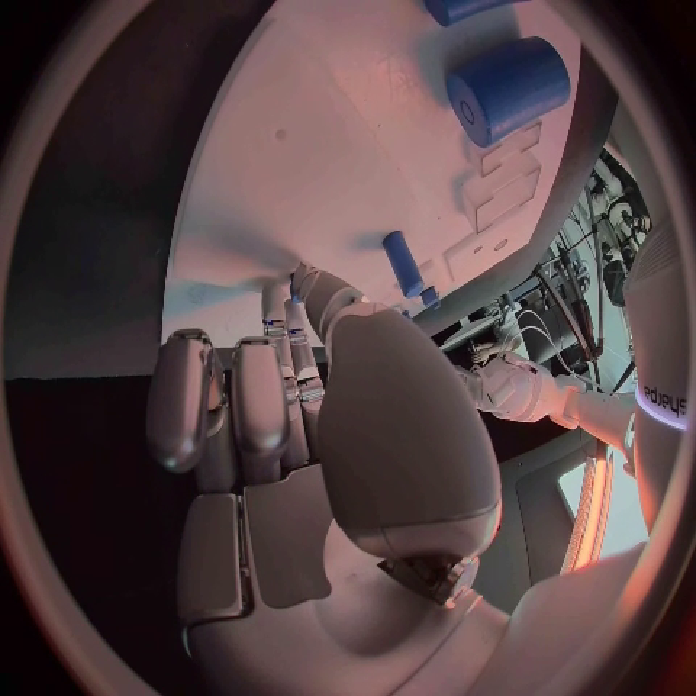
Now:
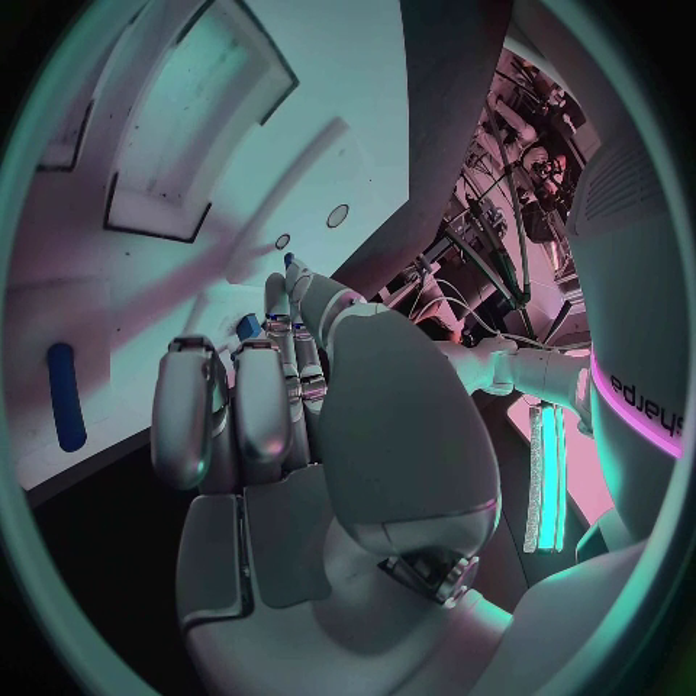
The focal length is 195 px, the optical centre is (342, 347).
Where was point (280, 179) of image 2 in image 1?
[495, 219]
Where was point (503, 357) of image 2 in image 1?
[573, 393]
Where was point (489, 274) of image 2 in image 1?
[571, 322]
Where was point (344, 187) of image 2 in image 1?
[508, 231]
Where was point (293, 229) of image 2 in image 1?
[483, 245]
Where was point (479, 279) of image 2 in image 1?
[561, 325]
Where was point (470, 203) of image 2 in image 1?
[561, 252]
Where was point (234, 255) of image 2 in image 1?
[458, 247]
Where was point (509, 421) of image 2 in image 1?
[559, 489]
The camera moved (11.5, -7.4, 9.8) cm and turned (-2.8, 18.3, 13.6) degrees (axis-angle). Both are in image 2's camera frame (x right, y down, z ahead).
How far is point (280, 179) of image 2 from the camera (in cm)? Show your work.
Match in image 1: (495, 219)
Lens distortion: too large to triangulate
Depth ~ 9.2 cm
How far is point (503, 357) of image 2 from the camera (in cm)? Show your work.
Match in image 1: (573, 393)
Lens distortion: too large to triangulate
Depth ~ 37.5 cm
